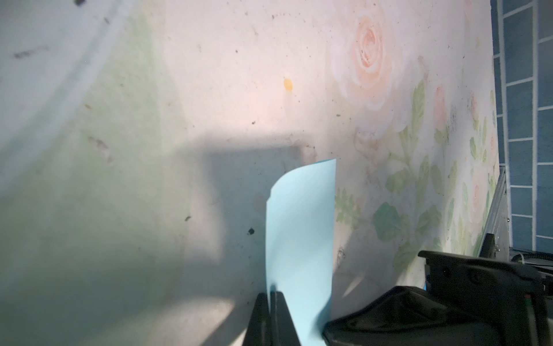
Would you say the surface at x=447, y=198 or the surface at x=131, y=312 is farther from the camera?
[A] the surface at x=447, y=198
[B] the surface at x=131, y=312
A
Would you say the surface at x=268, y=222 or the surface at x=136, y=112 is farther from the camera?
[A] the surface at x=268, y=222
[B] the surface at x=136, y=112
A
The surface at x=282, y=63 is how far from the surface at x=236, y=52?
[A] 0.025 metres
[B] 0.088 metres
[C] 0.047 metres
A
